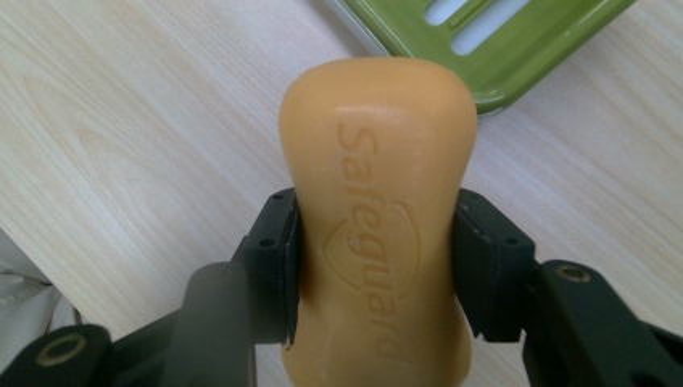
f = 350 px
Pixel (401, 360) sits 76 millimetres from the camera.
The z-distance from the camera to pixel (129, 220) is 184 millimetres.
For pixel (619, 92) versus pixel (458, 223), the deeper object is pixel (619, 92).
